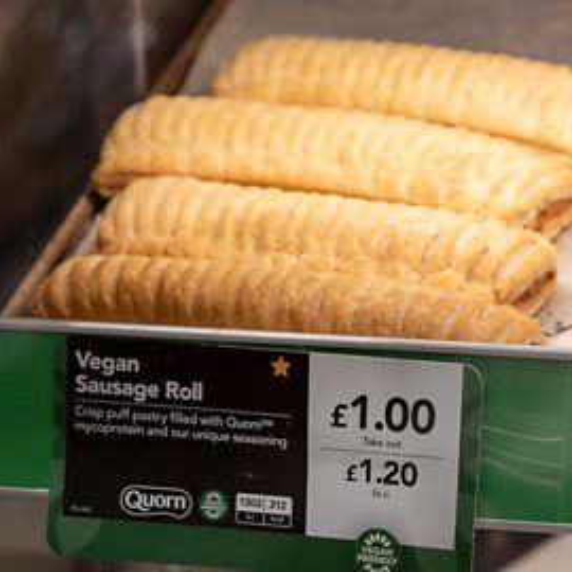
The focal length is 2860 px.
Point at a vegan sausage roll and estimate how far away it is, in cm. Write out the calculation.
Position in the image: (272, 301)
Edge pixels: (43, 284), (539, 327)
Apparent size = sqrt((539 - 43)^2 + (327 - 284)^2) = 498 px
Actual size ≈ 15.8 cm
Depth = focal length * actual size / apparent size = 2860 * 15.8 / 498 = 90.7 cm
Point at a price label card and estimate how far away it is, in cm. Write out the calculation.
Position in the image: (384, 448)
Edge pixels: (378, 361), (399, 541)
Apparent size = sqrt((399 - 378)^2 + (541 - 361)^2) = 181 px
Actual size ≈ 4.4 cm
Depth = focal length * actual size / apparent size = 2860 * 4.4 / 181 = 69.5 cm
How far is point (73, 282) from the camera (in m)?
0.95
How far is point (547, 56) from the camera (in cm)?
108.7
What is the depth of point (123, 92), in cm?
107.0
